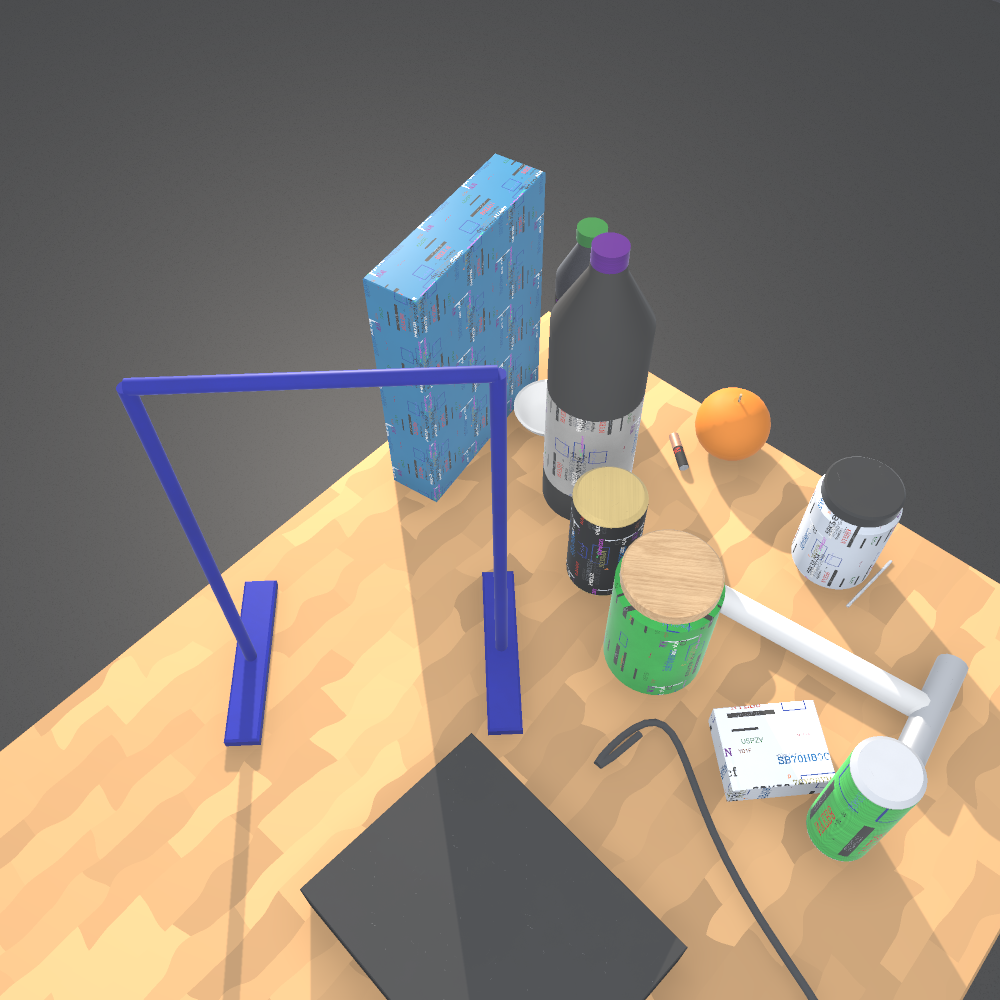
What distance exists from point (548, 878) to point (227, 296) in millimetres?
1989

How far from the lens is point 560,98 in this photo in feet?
9.527

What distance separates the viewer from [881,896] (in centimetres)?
76.0

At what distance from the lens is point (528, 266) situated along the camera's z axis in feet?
3.032

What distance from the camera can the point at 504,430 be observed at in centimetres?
62.8

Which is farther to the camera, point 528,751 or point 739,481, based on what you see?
point 739,481

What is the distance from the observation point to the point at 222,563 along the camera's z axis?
194.7 centimetres

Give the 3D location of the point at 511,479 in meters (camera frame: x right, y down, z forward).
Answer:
(0.012, -0.021, 1.003)

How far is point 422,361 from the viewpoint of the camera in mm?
821

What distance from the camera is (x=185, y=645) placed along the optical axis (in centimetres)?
89.3

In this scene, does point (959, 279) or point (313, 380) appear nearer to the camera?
point (313, 380)

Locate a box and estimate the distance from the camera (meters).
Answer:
(459, 318), 0.846 meters

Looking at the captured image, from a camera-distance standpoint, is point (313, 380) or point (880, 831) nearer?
point (313, 380)

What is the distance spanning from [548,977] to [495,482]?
1.148ft

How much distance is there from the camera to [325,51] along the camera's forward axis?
3.067 meters

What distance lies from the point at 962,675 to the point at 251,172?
2.401 m

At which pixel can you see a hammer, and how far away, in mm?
[862,673], 845 mm

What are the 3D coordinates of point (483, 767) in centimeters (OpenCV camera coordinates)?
(-1.3, 21.3, 77.3)

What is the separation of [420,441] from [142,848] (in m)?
0.420
